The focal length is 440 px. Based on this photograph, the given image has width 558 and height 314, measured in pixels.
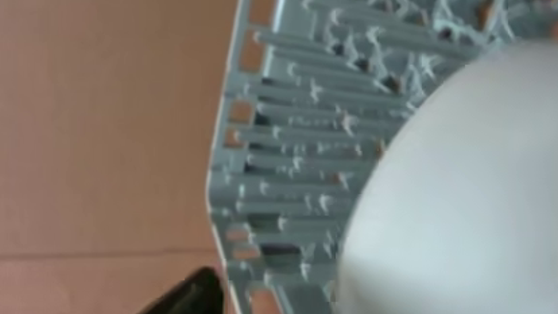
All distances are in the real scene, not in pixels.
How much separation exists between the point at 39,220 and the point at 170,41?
10.23 inches

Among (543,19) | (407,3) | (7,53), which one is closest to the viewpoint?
(543,19)

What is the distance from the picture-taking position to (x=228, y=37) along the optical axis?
0.549 meters

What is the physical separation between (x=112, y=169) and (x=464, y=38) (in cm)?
44.1

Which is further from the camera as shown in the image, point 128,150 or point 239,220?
point 128,150

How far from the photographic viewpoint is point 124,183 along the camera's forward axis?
570 mm

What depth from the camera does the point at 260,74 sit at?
1.629 feet

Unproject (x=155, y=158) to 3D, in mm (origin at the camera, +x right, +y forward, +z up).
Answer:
(-151, 572, -1)

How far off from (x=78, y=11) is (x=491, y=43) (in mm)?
437

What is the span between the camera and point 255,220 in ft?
1.679

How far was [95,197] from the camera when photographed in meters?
0.565

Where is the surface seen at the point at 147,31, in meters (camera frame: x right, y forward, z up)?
(-0.150, 0.524, 0.146)

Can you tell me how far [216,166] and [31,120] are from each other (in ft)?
0.673

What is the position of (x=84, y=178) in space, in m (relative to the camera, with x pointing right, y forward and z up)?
(-0.228, 0.554, -0.025)

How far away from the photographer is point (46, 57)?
0.504 metres

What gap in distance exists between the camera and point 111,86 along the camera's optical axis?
531mm

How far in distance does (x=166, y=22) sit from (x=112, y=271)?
32.4 cm

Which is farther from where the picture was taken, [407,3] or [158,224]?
[158,224]

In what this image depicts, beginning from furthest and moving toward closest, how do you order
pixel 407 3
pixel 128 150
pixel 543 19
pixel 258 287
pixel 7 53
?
pixel 128 150 > pixel 7 53 > pixel 258 287 > pixel 407 3 > pixel 543 19

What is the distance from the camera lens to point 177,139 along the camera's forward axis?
0.572 meters

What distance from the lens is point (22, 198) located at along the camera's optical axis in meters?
0.541

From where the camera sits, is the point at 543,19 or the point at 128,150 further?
the point at 128,150

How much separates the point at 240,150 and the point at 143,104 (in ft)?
0.425
